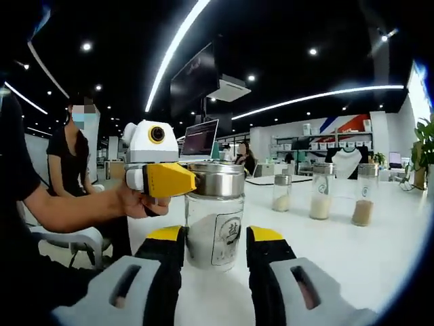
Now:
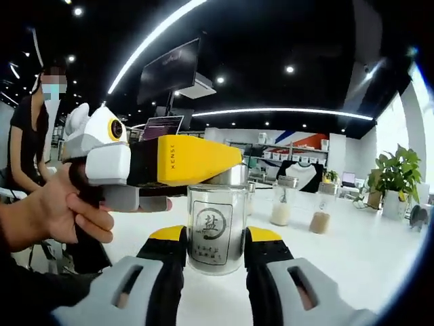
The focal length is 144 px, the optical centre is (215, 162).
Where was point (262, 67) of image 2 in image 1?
[286, 56]
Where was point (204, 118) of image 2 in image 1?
[246, 119]
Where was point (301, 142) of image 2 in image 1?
[345, 127]
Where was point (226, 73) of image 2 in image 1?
[254, 69]
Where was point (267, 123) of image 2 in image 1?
[308, 113]
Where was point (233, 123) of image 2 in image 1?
[276, 119]
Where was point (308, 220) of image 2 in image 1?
[351, 210]
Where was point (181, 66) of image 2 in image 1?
[203, 72]
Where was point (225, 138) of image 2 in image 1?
[271, 136]
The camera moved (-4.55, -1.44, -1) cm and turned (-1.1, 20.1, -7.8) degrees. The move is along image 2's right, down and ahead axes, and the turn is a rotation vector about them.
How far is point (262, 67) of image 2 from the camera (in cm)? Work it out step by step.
Same point in image 1: (286, 56)
Lens distortion: too large to triangulate
Estimated depth: about 252.0 cm
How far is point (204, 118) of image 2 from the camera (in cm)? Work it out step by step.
Same point in image 1: (246, 119)
Lens distortion: small
Without the rotation = (246, 119) rotated by (1.1, -20.1, 7.8) degrees = (201, 118)
Disparity in x = 201 - 204 = -3 px, too small to triangulate
Estimated depth: about 565.3 cm
